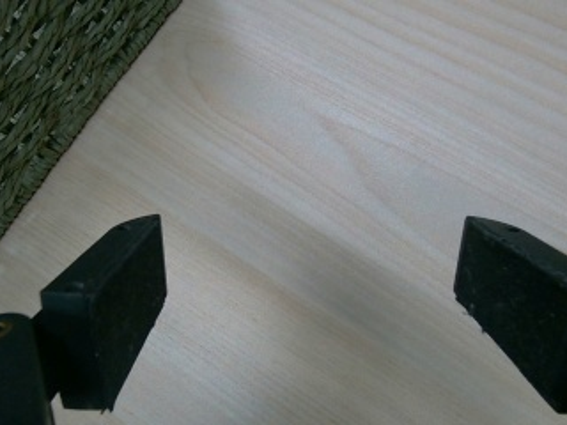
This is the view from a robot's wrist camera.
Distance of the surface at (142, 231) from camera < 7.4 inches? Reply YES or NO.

YES

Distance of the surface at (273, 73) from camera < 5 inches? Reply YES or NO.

NO

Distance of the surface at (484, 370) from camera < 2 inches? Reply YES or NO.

NO

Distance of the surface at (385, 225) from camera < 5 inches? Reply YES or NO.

NO

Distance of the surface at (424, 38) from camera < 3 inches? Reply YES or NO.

NO

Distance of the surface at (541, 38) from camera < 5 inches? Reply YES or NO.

NO

